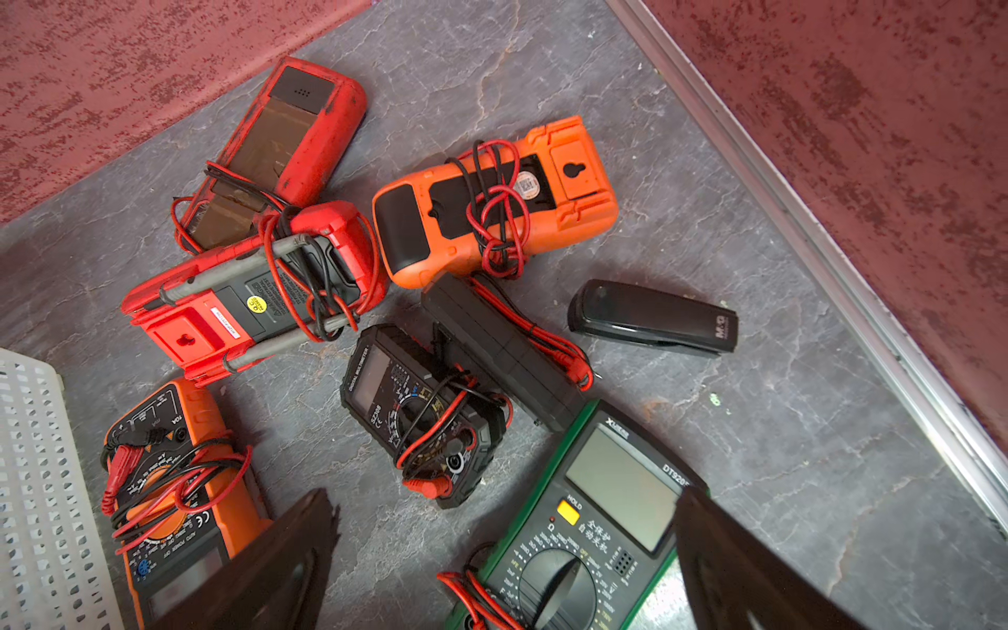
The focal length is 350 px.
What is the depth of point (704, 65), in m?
0.340
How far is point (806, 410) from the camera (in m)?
0.234
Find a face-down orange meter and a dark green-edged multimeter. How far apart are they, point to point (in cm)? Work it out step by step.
Face-down orange meter: at (439, 226), depth ≈ 24.1 cm
Dark green-edged multimeter: at (583, 556), depth ≈ 20.8 cm
Gap in the image plane ≈ 20.9 cm
Depth gap = 24.1 - 20.8 = 3.3 cm
Total distance = √(gap in the image plane² + depth gap²) = √(20.9² + 3.3²) = 21.2 cm
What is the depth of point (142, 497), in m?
0.240
